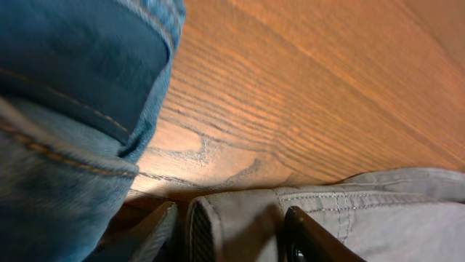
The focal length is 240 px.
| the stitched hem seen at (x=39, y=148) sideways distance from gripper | Left by 2.5 in |
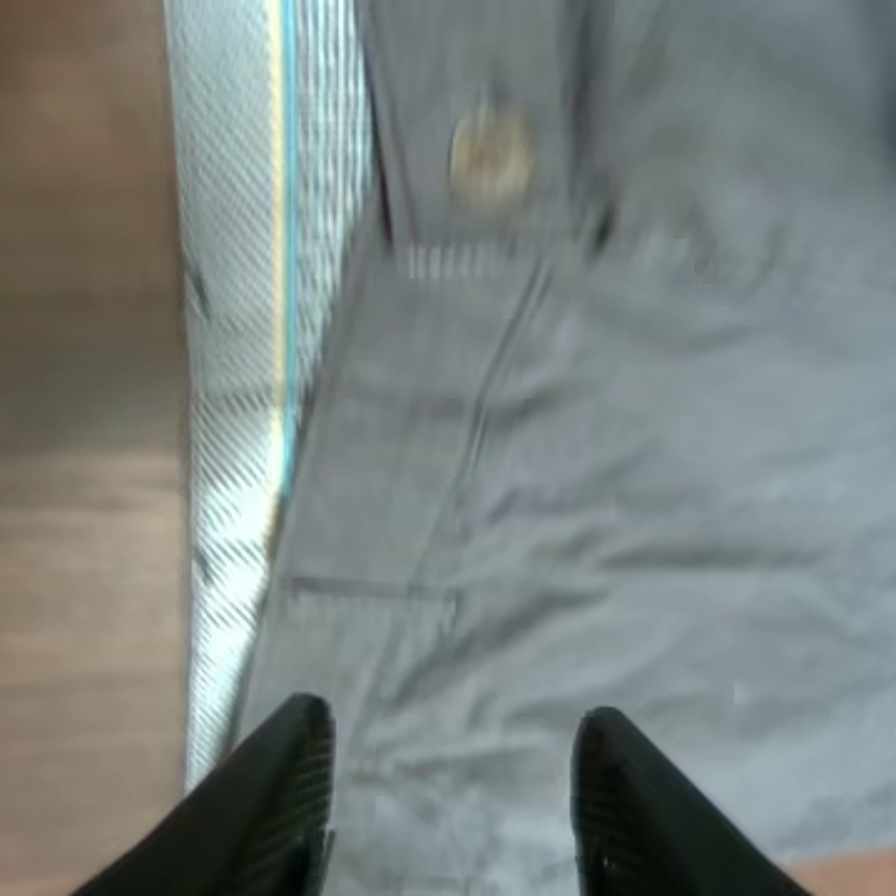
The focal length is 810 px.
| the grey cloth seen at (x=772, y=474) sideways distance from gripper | Right by 3.7 in |
